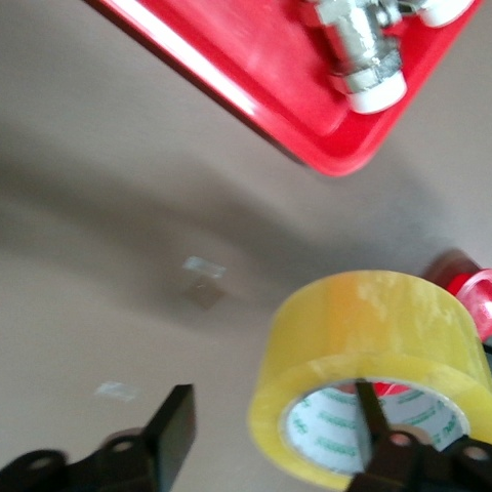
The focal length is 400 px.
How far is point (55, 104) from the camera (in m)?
0.23
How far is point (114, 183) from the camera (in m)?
0.26
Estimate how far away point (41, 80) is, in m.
0.22
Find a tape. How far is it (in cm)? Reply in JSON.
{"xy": [386, 327], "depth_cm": 15.2}
